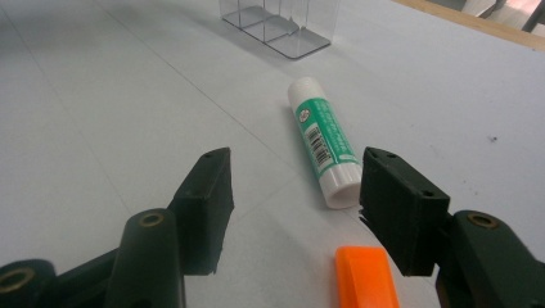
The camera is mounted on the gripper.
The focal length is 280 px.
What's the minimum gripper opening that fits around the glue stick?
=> 23 mm.
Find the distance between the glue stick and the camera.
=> 153 mm.
